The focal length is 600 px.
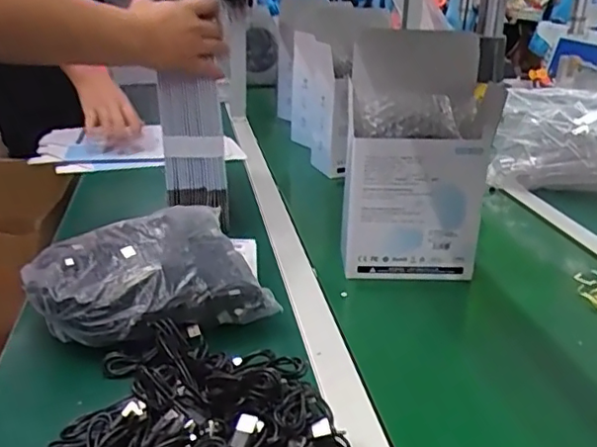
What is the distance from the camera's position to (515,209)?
113.9cm

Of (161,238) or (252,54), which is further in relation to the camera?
(252,54)

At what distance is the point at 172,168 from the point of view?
2.857ft

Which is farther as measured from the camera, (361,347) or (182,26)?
(361,347)

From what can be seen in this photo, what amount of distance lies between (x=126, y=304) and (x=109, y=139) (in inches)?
31.67

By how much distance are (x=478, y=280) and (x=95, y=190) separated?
0.717 meters

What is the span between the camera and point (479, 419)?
840 millimetres

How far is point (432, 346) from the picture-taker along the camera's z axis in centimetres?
82.3

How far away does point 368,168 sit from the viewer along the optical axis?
0.726 metres

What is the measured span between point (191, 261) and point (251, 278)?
6.8cm

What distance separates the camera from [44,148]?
1212 millimetres

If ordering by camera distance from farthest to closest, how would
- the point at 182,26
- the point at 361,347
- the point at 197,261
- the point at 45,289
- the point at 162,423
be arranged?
the point at 361,347
the point at 182,26
the point at 197,261
the point at 45,289
the point at 162,423

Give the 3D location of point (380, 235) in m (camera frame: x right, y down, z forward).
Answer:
(0.102, 0.016, 0.754)

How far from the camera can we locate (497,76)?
2242mm

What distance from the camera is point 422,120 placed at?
716 mm

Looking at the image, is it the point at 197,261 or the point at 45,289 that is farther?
the point at 197,261

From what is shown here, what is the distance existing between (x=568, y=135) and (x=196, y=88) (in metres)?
0.673

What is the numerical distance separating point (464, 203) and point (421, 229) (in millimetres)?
61

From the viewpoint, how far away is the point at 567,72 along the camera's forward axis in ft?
7.395

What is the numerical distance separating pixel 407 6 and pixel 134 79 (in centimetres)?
86.9

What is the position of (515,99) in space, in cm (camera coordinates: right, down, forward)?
(46.8, -26.8, 129.8)

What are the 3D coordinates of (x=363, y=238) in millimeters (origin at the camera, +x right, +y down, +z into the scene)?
(81, 19, 755)

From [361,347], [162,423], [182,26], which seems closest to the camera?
[162,423]
